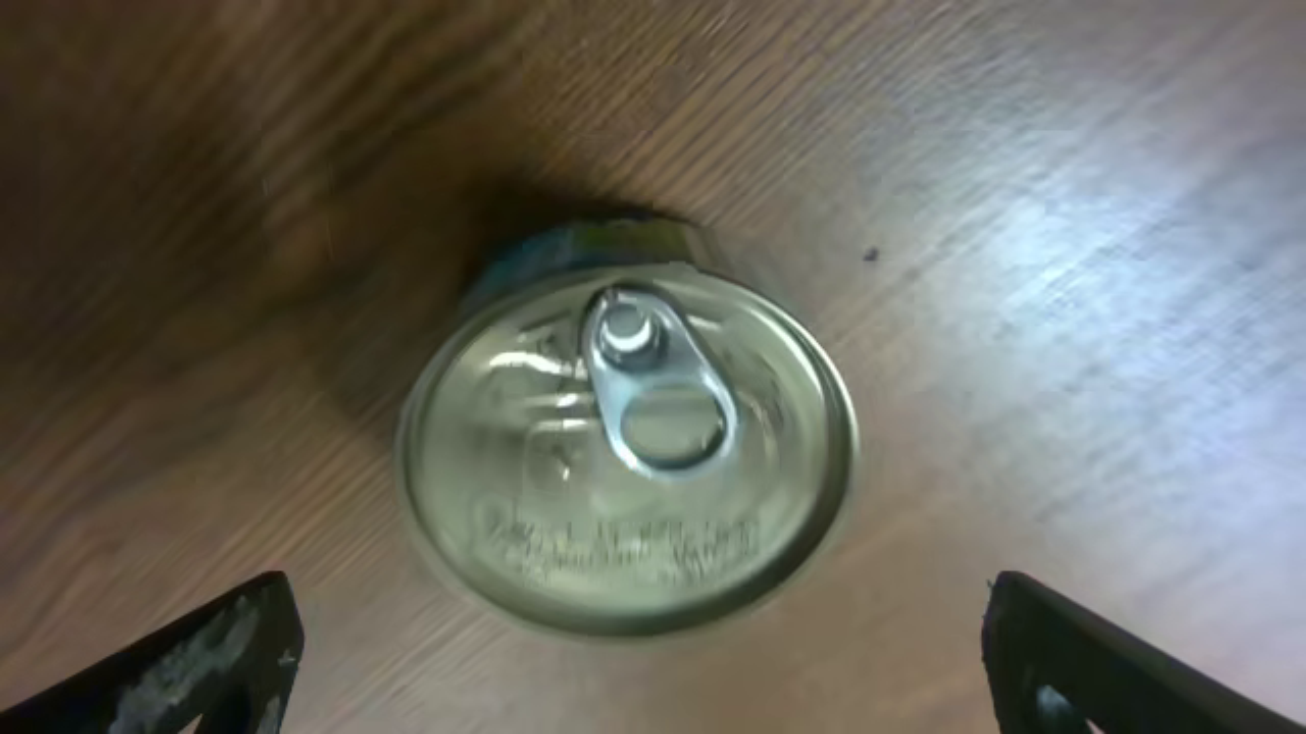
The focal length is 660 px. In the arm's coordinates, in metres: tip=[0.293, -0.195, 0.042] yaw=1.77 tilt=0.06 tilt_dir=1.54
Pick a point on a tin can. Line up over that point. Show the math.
Tin can: pixel (627, 451)
Going straight down, the gripper lands at: (639, 509)
Error right in the image ≈ -0.002 m
Error up in the image ≈ 0.013 m
Image right, in the arm's axes = (cos(yaw), sin(yaw)) = (cos(1.77), sin(1.77)) = (-0.198, 0.980)
Image up, in the arm's axes = (-sin(yaw), cos(yaw)) = (-0.980, -0.198)
Move = error right · image right + error up · image up = -0.002 · (-0.198, 0.980) + 0.013 · (-0.980, -0.198) = (-0.012, -0.005) m
New position = tip + move = (0.293, -0.195) + (-0.012, -0.005) = (0.281, -0.200) m
Length of the move = √((-0.012)² + (-0.005)²) = 0.013 m
Already lined up (within 0.02 m)? 0.013 < 0.02, so yes
